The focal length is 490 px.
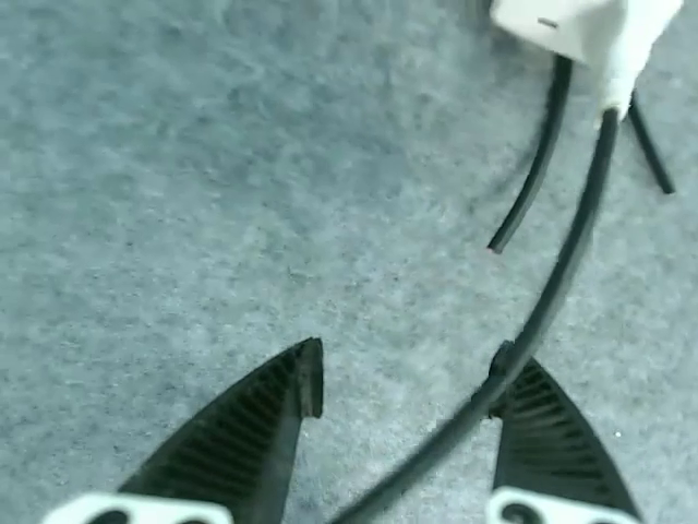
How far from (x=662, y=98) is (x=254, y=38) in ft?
0.468

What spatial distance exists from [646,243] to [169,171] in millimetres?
173

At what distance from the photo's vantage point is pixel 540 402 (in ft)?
0.330

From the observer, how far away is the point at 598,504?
0.250ft

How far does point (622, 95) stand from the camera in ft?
0.478

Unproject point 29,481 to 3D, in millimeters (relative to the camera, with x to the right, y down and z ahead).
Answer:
(-127, 84, 188)

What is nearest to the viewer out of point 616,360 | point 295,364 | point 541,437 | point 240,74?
point 541,437

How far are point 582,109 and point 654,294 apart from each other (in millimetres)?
73

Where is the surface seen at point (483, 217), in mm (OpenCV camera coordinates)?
(44, -16, 177)

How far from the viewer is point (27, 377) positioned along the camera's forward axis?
0.591 feet

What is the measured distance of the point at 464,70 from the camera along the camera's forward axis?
169 millimetres

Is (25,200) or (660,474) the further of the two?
(660,474)

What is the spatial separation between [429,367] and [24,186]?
0.515ft

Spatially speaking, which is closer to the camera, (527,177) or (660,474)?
(527,177)

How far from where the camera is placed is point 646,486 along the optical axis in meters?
0.198

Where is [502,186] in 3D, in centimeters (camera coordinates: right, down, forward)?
(5.0, -2.7, 17.5)

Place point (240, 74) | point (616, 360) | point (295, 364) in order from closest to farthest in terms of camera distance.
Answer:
1. point (295, 364)
2. point (240, 74)
3. point (616, 360)

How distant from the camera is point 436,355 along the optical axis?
18.5 centimetres

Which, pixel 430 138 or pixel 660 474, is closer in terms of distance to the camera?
pixel 430 138

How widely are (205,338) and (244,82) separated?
0.092m

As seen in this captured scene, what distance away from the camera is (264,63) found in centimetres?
16.6

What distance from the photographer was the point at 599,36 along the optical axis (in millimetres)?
143

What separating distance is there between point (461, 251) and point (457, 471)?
8.7 centimetres
